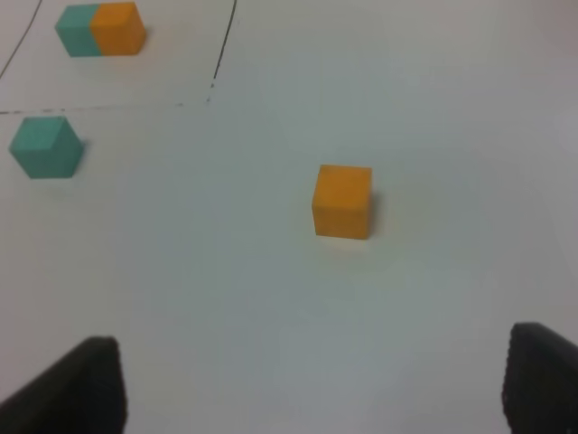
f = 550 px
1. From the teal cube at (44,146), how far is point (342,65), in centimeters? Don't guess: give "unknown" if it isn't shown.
28.8
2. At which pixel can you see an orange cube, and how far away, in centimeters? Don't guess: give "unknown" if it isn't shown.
(343,202), 39.4 cm
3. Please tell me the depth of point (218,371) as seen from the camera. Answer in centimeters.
36.7
